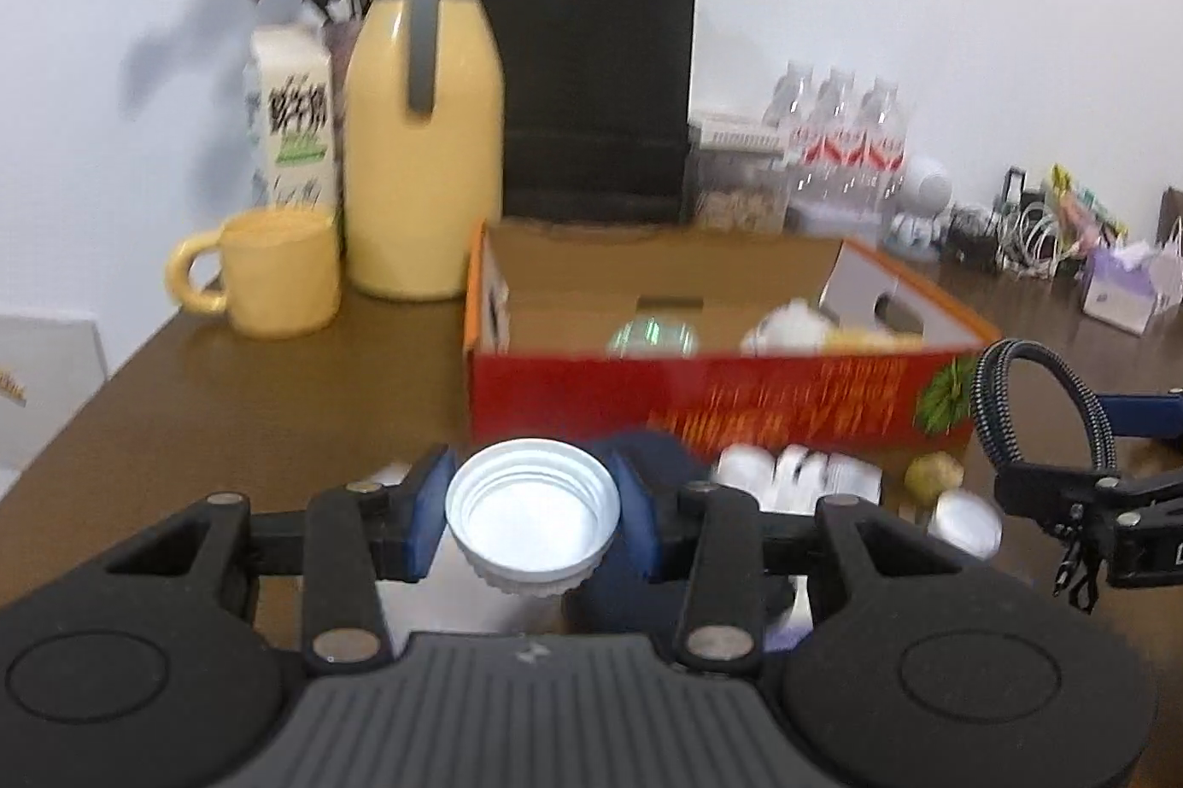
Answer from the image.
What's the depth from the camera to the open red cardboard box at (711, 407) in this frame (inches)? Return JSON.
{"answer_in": 12.2}
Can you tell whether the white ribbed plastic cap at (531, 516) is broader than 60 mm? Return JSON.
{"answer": false}
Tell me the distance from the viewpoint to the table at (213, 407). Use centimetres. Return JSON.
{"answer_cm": 35.8}
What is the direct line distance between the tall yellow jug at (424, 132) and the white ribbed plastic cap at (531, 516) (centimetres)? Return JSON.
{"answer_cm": 40.3}
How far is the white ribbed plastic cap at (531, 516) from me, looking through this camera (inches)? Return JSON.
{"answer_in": 4.9}
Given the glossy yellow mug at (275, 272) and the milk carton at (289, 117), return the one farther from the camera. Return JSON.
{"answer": "milk carton"}
